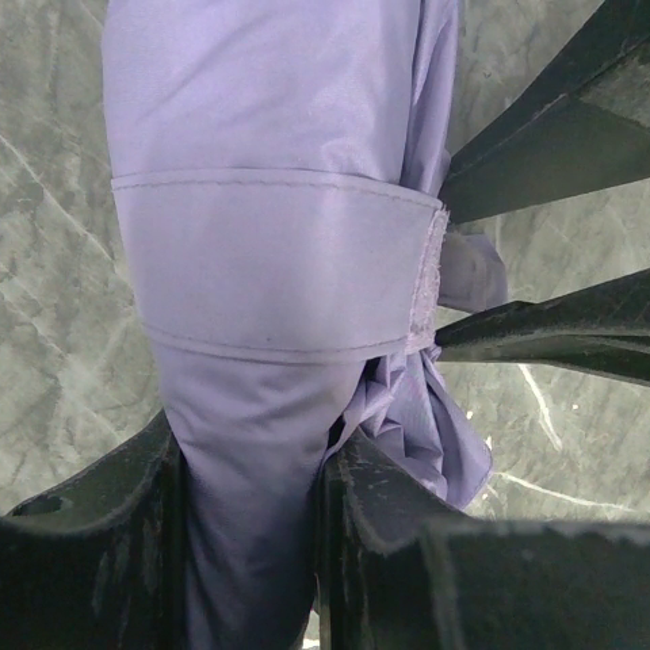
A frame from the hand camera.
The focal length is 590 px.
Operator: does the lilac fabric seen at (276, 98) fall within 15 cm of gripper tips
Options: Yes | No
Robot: Yes
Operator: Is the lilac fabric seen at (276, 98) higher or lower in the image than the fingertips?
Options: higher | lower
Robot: higher
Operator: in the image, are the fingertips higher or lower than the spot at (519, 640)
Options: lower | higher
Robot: higher
